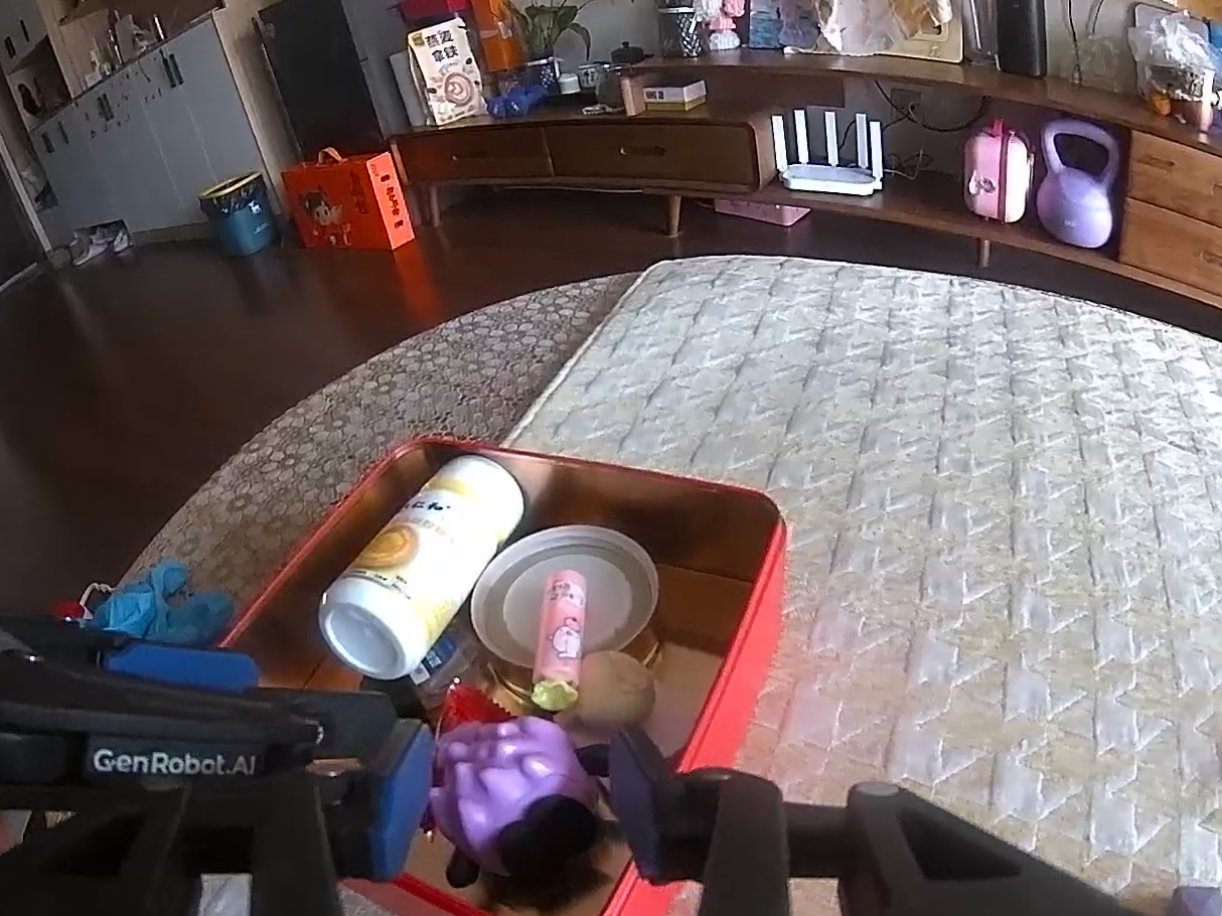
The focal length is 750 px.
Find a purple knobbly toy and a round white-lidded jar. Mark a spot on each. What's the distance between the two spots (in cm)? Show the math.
Purple knobbly toy: pixel (513, 798), depth ≈ 21.9 cm
Round white-lidded jar: pixel (418, 571), depth ≈ 28.1 cm
Difference in the image plane ≈ 7.7 cm
Depth difference = 28.1 - 21.9 = 6.2 cm
Total distance = sqrt(difference in the image plane^2 + depth difference^2) = sqrt(7.7^2 + 6.2^2) = 9.9 cm
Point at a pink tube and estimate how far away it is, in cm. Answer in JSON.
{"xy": [558, 657], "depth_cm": 25.5}
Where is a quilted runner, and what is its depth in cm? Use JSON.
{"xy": [1061, 553], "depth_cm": 28.7}
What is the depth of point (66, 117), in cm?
296.2
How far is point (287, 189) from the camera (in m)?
2.239
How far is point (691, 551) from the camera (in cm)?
31.0
